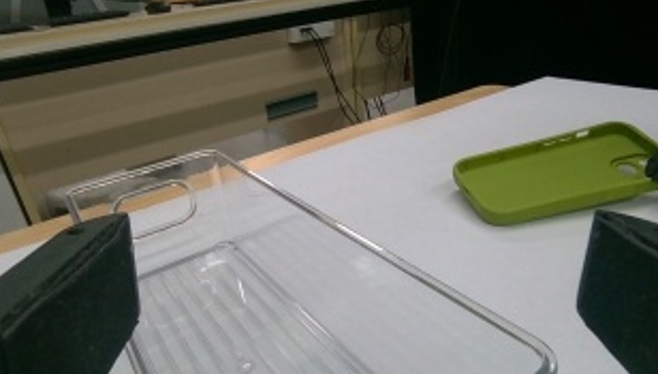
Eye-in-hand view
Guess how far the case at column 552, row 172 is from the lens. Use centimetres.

37.0 cm

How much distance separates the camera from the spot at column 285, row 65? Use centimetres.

162.9 cm

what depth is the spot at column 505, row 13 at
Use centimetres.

148.3 cm

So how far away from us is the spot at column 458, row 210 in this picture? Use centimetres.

36.0 cm

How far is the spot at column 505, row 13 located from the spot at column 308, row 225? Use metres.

1.483 m

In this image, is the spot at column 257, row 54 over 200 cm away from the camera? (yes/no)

No

